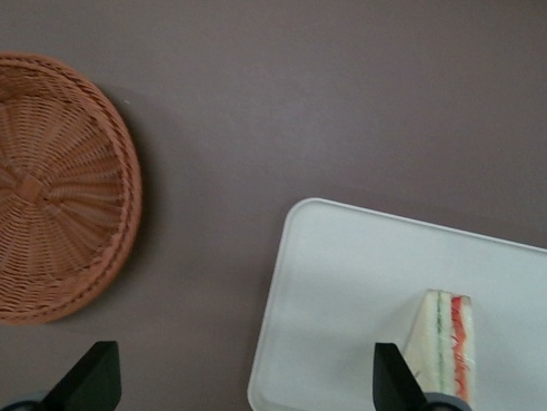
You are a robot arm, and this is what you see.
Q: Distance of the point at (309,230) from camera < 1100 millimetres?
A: yes
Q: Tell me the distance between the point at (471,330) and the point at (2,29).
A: It comes to 635 millimetres.
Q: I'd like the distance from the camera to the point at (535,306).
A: I'd say 472 millimetres.
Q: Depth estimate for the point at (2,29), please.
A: That's 518 millimetres.
